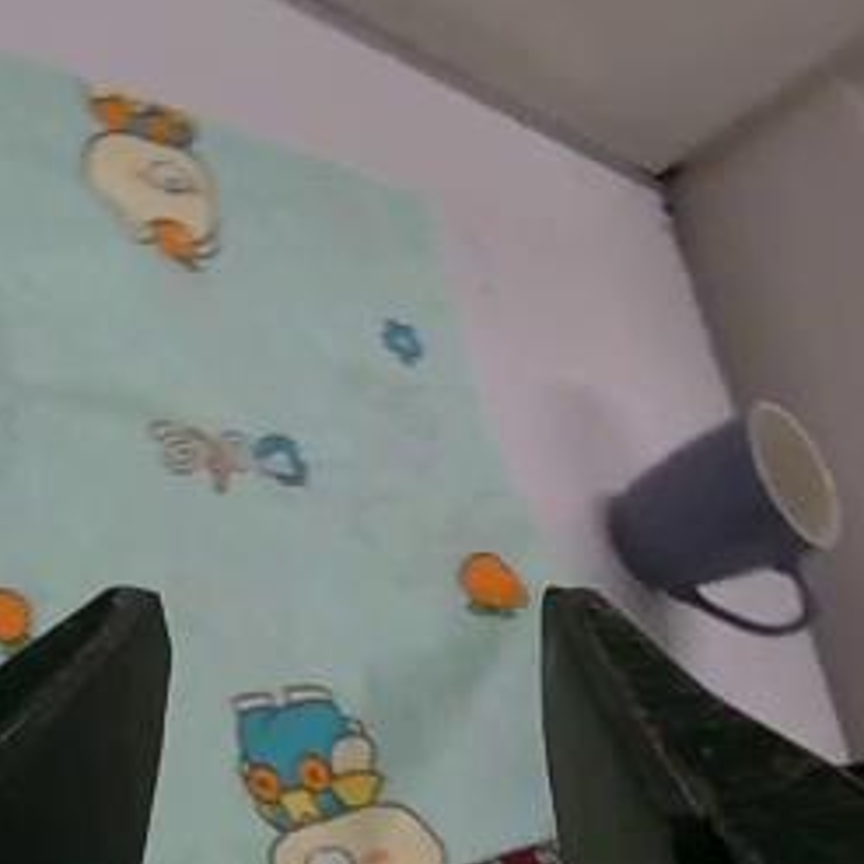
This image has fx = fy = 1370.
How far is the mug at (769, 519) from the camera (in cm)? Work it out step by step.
Actual span ≈ 11.0 cm
Edges: (662, 591), (831, 478)
Apparent span = √((831 - 662)² + (591 - 478)²) = 203 px
Depth = focal length · actual span / apparent span = 1370 · 11.0 / 203 = 74.2 cm
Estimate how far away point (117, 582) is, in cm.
49.1
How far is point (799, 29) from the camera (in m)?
0.942
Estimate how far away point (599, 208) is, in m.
0.938
